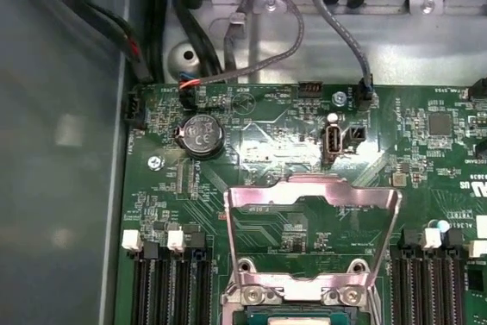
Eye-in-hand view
In the real scene, the chip at (439, 121) and the green circuit board at (414, 142) are separated by 2 cm, point to point.
The breadth of the chip at (439, 121) is about 1 cm.
